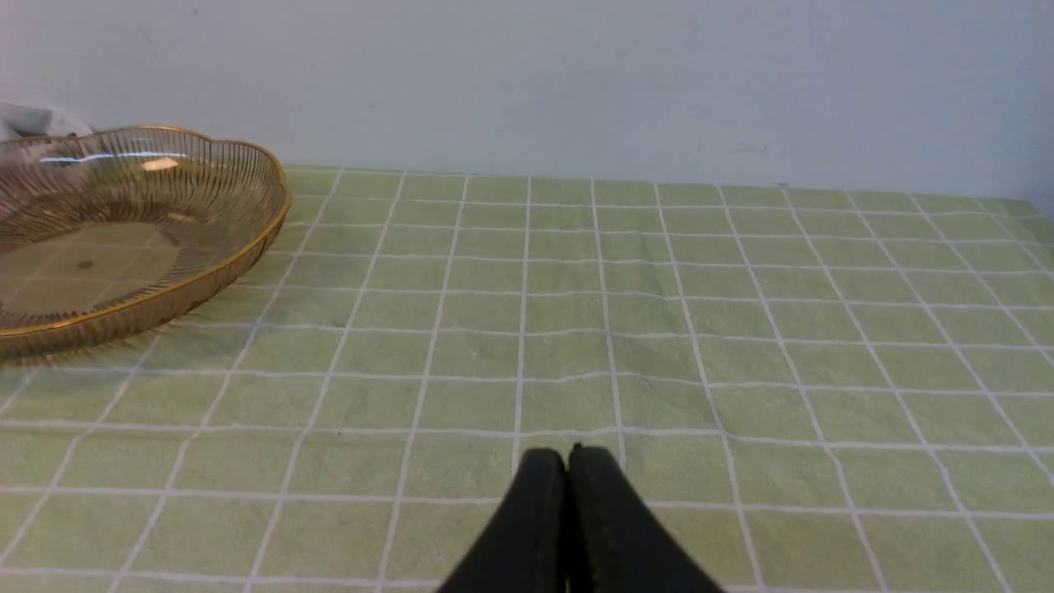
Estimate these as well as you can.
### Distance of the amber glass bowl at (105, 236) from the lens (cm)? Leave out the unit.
48

